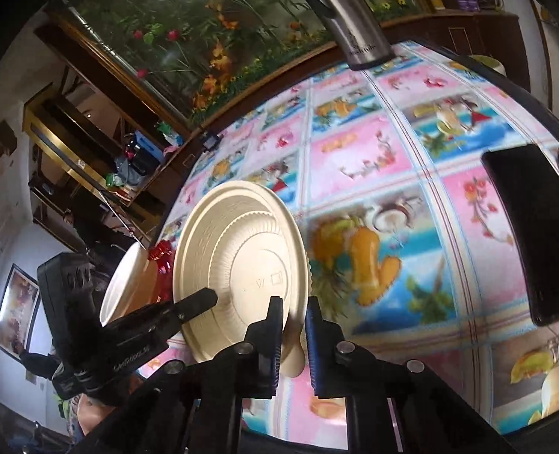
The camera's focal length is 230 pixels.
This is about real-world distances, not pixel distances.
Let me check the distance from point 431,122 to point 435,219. Roughly 14.8 cm
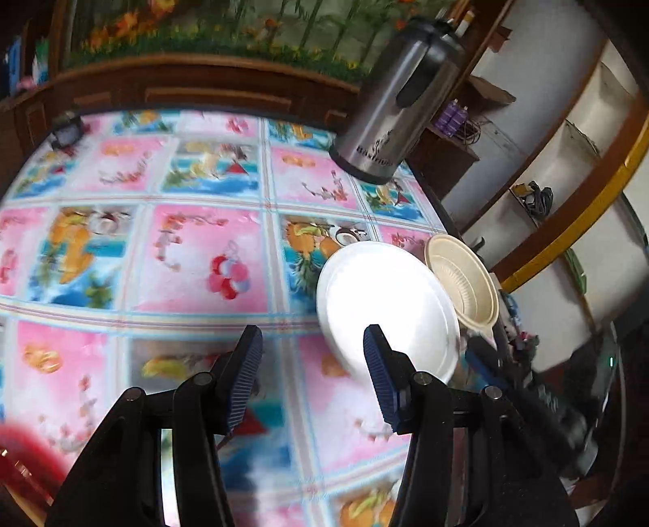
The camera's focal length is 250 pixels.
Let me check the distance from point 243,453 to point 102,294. Roughly 18.2 cm
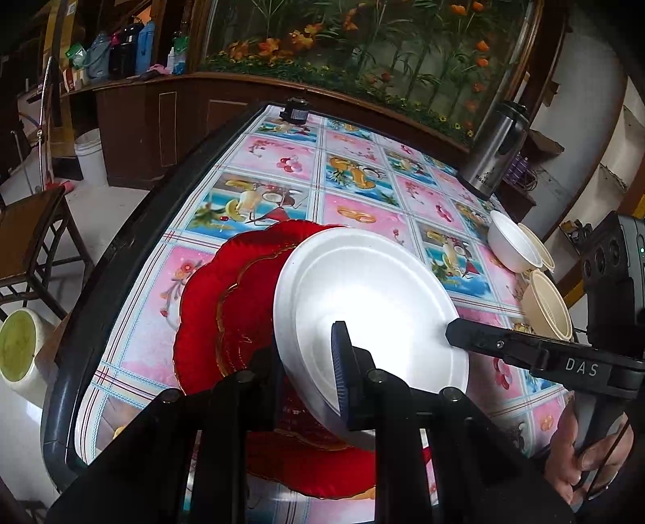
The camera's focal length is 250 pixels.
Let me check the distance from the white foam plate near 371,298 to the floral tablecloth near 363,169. Roughly 33.4 cm
